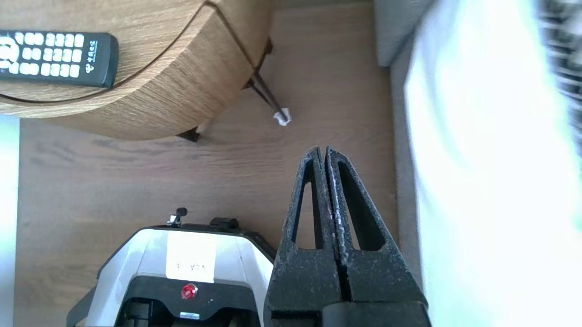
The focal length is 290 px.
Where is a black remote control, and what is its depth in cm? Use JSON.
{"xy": [51, 57], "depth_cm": 29.3}
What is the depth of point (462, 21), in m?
0.29
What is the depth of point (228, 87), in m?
0.41
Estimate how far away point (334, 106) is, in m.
0.93
